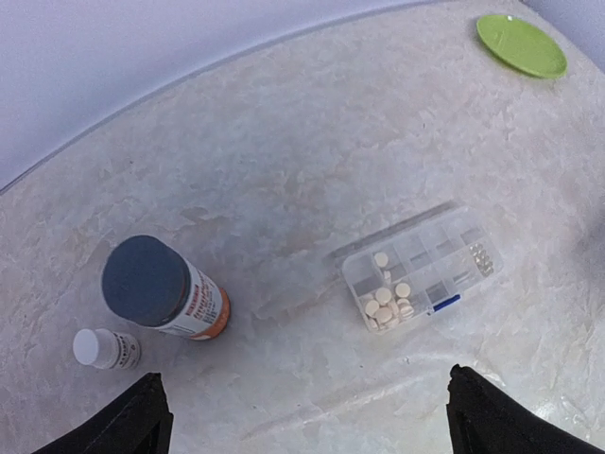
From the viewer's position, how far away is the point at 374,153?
1.047 feet

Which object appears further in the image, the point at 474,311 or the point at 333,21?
the point at 333,21

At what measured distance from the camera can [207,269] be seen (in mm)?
287

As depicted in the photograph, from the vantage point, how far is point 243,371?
0.249 metres

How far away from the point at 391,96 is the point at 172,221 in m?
0.271

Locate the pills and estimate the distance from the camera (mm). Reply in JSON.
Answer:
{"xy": [386, 297], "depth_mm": 262}

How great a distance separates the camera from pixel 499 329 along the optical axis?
0.240 metres

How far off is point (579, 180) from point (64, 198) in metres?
0.613

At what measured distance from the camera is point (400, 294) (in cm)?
26.0

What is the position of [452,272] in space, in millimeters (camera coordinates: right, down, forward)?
(127, 39, 265)

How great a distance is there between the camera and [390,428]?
0.220 meters

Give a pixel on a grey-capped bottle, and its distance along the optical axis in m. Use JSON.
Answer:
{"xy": [161, 288], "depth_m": 0.174}

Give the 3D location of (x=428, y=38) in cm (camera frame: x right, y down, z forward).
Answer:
(17.4, -26.2, 39.1)

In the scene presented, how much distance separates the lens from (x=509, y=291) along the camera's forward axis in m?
0.252

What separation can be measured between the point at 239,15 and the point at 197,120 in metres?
0.162

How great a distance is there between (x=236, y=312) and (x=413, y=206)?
181 millimetres

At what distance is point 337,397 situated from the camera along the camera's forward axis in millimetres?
235

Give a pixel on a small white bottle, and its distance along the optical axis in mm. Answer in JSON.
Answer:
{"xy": [105, 350], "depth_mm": 213}

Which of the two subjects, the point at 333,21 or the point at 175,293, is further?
the point at 333,21
